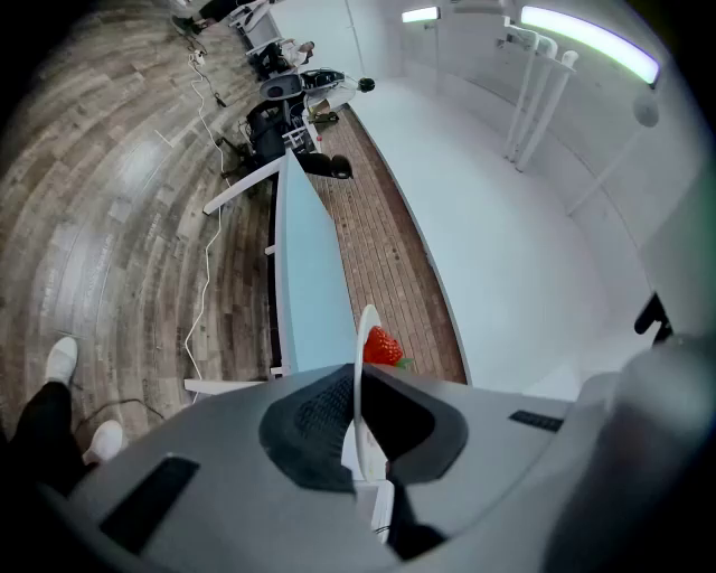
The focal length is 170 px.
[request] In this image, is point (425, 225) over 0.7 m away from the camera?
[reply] yes
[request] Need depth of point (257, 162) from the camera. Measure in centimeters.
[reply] 113.5 cm
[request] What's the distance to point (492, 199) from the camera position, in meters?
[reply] 1.106 m
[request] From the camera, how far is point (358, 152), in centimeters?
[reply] 176.8 cm
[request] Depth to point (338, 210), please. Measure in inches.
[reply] 60.7 in
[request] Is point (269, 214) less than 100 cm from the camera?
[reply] no
